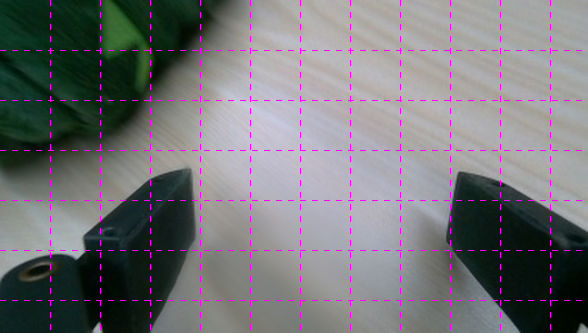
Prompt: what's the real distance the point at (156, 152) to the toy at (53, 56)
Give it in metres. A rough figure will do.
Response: 0.04

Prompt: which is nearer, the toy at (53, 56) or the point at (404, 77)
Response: toy at (53, 56)

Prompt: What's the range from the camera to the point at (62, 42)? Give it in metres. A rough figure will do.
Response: 0.10

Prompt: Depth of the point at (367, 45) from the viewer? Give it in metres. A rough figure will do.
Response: 0.15

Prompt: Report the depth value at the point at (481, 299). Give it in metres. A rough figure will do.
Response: 0.10

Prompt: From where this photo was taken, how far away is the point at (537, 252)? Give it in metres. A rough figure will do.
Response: 0.06

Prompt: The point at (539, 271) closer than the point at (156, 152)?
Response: yes

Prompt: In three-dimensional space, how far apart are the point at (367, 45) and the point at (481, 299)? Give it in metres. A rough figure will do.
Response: 0.11

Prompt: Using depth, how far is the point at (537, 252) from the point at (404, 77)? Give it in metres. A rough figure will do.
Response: 0.09

